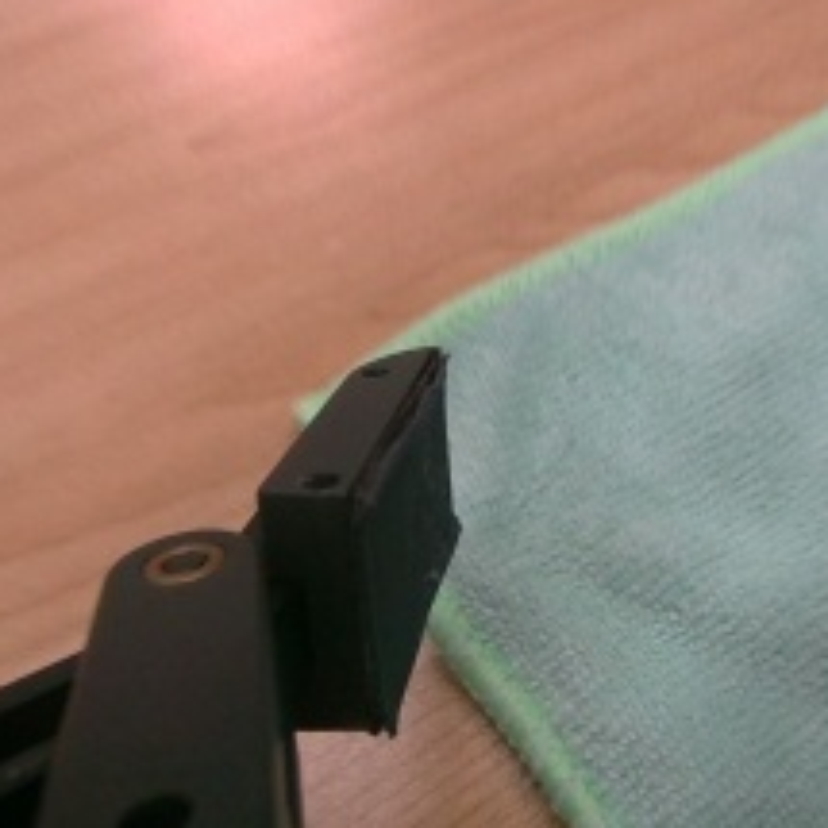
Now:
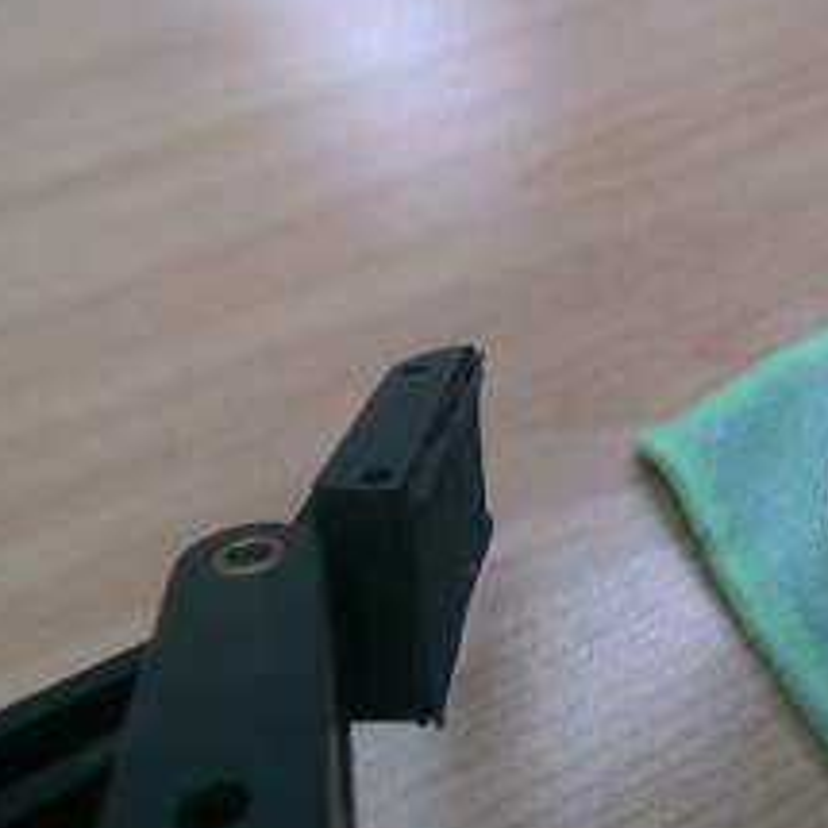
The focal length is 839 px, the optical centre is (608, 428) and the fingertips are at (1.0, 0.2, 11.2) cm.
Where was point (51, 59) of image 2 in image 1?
out of view
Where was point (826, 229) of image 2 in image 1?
[510, 171]
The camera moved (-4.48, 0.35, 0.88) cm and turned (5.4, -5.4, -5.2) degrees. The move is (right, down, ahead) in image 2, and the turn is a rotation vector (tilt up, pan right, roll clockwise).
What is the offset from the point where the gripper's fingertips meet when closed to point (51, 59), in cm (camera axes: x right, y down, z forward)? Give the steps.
Same point in image 1: out of view, so can't triangulate
Depth by eye ≈ 18.8 cm
Right of the camera ≈ -12.6 cm
Down from the camera ≈ -8.4 cm
Offset = (right, down, depth) − fingertips = (-12.6, -8.4, 18.8) − (1.0, 0.2, 11.2) = (-13.6, -8.6, 7.6) cm
Would closing now pinch that exact spot? no
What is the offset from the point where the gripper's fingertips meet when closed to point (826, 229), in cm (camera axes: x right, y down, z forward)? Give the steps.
Same point in image 1: (510, 171)
Lens distortion: small
With the camera's turn undone = (510, 171) rotated by (-5.4, 5.4, 5.2) degrees = (610, 252)
Disparity in x = 610 − 826 = -216 px
Pixels from centre = 610 − 608 = 2 px
Depth = (focal length × move right − pixels from centre × move ahead) ÷ disparity = (839 × (-4.48) − 2 × 0.88) ÷ (-216) = (-3758.72 − 1.76) ÷ (-216) = -3760.48 ÷ (-216) = 17.4 cm
Right of the camera = (x − centre x) × depth ÷ focal length = (826 − 608) × 17.4 ÷ 839 = 4.5 cm
Down from the camera = (y − centre y) × depth ÷ focal length = (229 − 428) × 17.4 ÷ 839 = -4.1 cm
Offset = (right, down, depth) − fingertips = (4.5, -4.1, 17.4) − (1.0, 0.2, 11.2) = (3.5, -4.3, 6.2) cm
Would closing now pinch that exact spot? no
